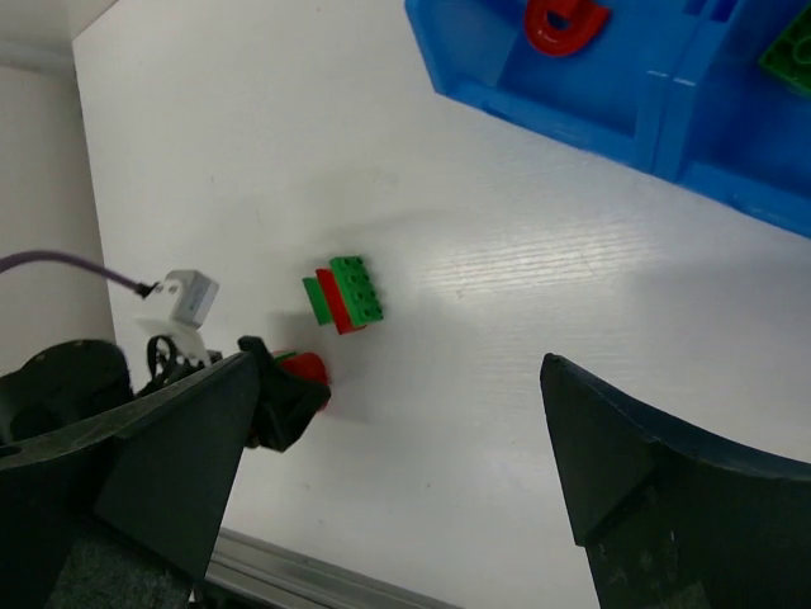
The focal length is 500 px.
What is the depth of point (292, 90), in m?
0.484
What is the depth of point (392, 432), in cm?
46.0
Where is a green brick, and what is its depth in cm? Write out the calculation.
Location: (359, 294)
Endpoints: (344, 258), (369, 323)
Apparent span = √((369 - 344)² + (323 - 258)²) = 70 px
Actual span ≈ 6.2 cm
Distance from the camera = focal length · actual span / apparent span = 500 · 6.2 / 70 = 44.3 cm
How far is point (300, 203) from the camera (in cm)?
49.3
